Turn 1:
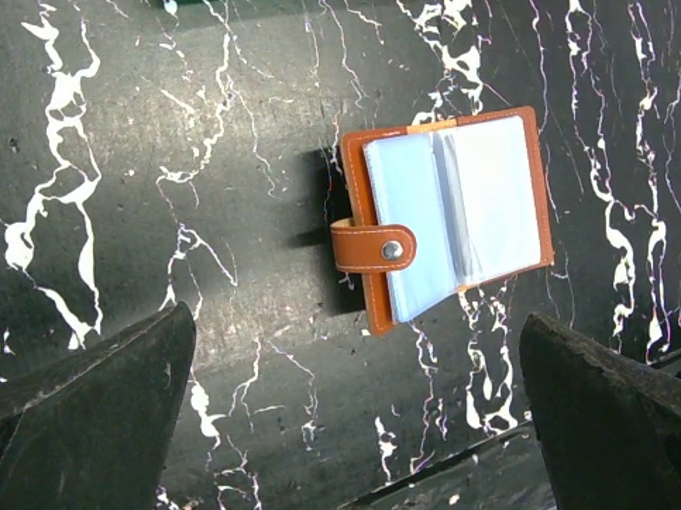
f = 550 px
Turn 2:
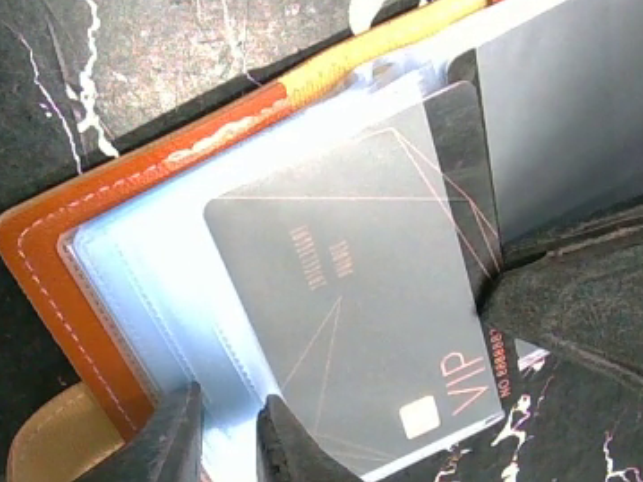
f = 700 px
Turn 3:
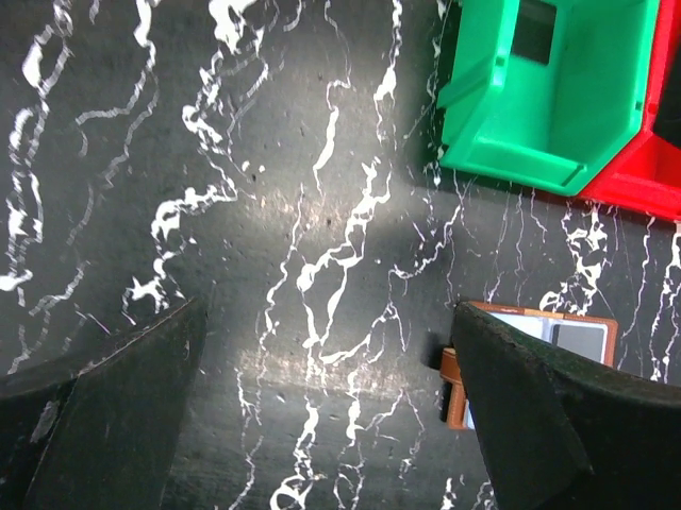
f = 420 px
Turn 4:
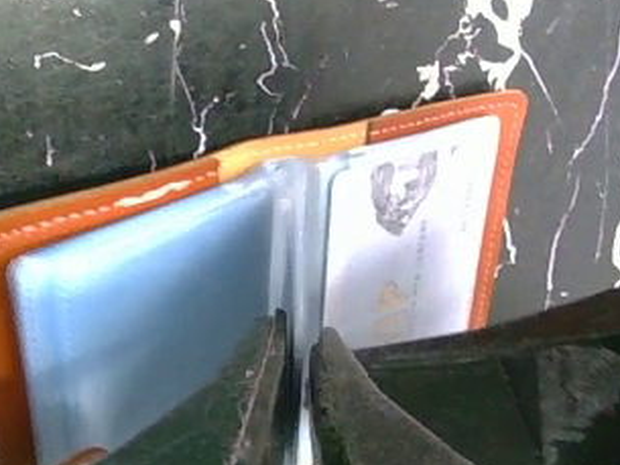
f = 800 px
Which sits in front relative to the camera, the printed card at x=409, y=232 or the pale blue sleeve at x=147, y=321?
the pale blue sleeve
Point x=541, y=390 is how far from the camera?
roughly 176 millimetres
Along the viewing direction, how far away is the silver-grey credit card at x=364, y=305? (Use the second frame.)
roughly 149 millimetres
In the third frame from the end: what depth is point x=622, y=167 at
roughly 167 millimetres
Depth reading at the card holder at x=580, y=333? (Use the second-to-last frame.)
roughly 357 millimetres
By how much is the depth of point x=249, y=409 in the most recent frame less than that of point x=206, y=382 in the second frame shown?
37 millimetres
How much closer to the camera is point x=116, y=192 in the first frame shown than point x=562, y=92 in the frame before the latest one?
90 millimetres
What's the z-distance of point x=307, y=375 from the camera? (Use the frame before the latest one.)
roughly 312 millimetres
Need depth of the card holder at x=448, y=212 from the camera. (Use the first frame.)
roughly 316 millimetres
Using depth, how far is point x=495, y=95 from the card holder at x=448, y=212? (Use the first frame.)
roughly 87 millimetres
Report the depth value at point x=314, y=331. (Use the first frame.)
roughly 305 millimetres
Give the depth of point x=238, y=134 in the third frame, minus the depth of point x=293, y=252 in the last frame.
114 millimetres
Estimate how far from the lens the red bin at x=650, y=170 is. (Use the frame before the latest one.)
roughly 383 millimetres
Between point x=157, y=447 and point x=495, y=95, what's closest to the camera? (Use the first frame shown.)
point x=157, y=447
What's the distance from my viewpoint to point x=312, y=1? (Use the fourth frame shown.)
roughly 172 millimetres
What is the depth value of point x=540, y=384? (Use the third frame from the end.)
roughly 208 millimetres
